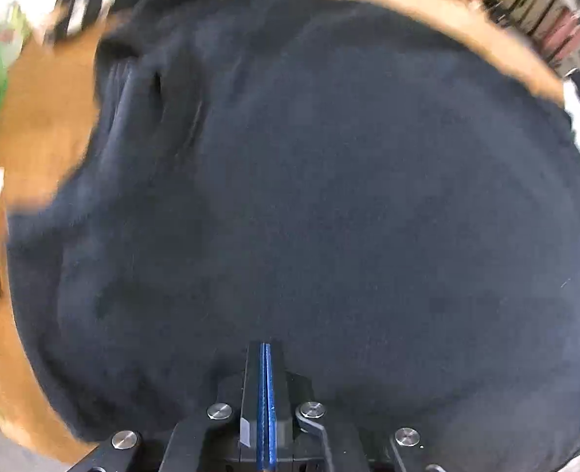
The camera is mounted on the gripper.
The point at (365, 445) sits 0.064 meters from the camera.
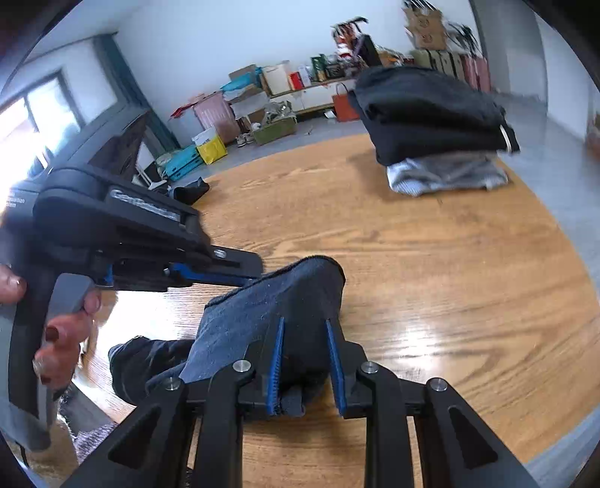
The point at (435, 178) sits 0.286 meters from the camera.
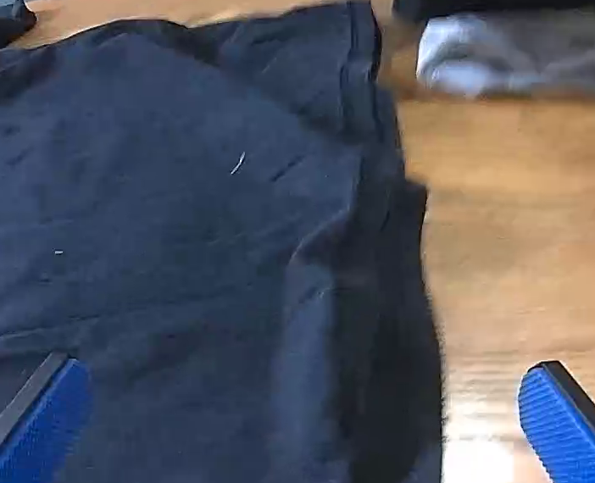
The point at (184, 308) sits 0.242 meters from the camera.
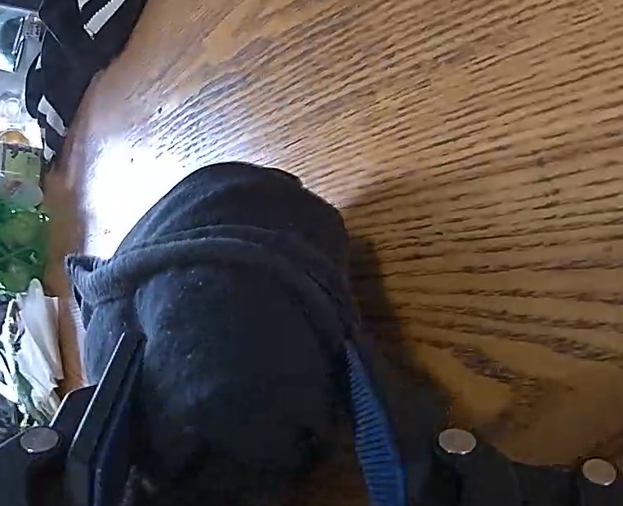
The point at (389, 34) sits 0.176 meters from the camera.
